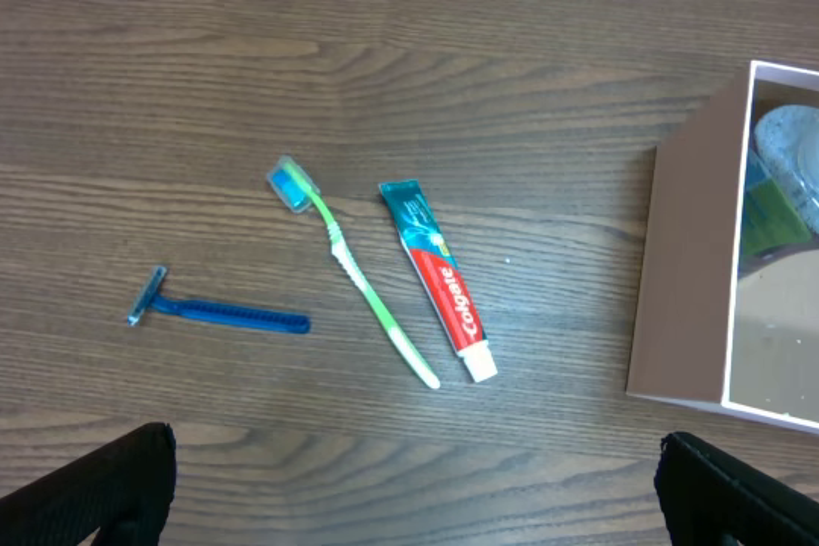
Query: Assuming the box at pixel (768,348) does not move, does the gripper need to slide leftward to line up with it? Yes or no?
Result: No.
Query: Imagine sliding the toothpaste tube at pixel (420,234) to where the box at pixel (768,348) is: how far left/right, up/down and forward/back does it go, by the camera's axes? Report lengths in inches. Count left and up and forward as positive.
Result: (-9, -3, 0)
